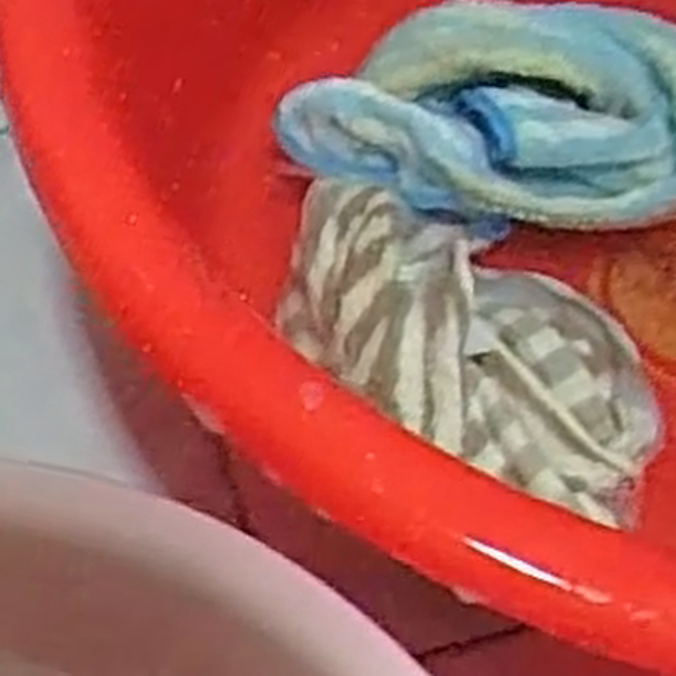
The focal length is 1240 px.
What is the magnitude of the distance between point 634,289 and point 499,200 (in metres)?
0.067

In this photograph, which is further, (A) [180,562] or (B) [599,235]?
(B) [599,235]

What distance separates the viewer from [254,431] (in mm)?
316

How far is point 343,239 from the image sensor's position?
0.477 m

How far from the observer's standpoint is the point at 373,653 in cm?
31.4

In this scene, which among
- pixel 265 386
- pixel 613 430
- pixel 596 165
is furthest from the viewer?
pixel 596 165

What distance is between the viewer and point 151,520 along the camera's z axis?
327mm

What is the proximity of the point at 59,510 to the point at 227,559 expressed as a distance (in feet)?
0.154

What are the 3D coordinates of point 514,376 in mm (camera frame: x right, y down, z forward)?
(61, 14, 439)

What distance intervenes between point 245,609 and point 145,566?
0.029 meters

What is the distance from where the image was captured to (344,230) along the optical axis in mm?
480

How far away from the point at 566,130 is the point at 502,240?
49 millimetres

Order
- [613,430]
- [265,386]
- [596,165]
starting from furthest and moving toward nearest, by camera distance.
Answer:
[596,165] → [613,430] → [265,386]

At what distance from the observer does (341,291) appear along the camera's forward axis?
458 mm

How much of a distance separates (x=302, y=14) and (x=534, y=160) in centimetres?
26.5

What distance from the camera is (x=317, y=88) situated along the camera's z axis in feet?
1.679

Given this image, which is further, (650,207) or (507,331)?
(650,207)

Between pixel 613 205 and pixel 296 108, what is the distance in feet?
0.434

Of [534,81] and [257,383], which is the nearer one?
[257,383]

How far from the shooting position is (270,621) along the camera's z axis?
1.053 feet

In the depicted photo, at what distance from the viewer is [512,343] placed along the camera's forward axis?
0.443 meters

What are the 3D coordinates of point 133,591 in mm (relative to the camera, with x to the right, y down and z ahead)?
(-55, 69, 330)

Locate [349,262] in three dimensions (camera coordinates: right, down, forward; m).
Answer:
(0.004, -0.028, 0.462)
